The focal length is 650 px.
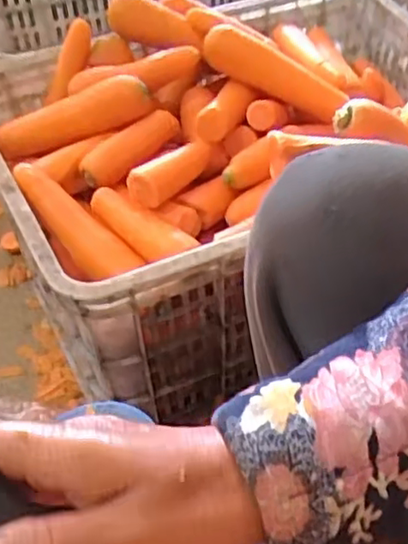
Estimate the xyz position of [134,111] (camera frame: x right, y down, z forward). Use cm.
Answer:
(-6.8, -15.8, 68.0)

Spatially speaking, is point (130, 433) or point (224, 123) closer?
point (130, 433)

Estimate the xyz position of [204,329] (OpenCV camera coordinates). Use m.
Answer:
(0.001, 0.057, 0.631)

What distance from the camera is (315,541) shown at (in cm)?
22.8

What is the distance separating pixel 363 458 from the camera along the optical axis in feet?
0.76

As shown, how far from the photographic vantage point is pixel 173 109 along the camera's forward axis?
765 millimetres

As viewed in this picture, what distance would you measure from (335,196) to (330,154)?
0.110ft

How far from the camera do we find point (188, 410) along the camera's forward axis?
722mm

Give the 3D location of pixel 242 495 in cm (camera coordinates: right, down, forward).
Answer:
(1.4, 8.1, 22.7)

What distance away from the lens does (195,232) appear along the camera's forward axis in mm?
612

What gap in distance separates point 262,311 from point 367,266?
6.3 centimetres

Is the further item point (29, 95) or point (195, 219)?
point (29, 95)

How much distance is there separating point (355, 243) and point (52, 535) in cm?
20.1

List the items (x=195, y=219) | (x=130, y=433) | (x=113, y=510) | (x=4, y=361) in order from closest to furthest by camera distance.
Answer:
(x=113, y=510) → (x=130, y=433) → (x=195, y=219) → (x=4, y=361)

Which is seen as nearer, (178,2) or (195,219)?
(195,219)

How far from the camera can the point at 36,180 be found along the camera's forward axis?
623 millimetres

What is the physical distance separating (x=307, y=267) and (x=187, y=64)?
1.418 ft

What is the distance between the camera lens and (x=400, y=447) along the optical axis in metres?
0.24

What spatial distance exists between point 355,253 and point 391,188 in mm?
37

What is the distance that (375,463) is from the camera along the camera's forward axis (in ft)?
0.77

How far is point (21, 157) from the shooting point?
70.9 centimetres

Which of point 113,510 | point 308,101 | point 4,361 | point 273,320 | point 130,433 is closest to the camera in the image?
point 113,510

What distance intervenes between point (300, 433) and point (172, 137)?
0.51 metres
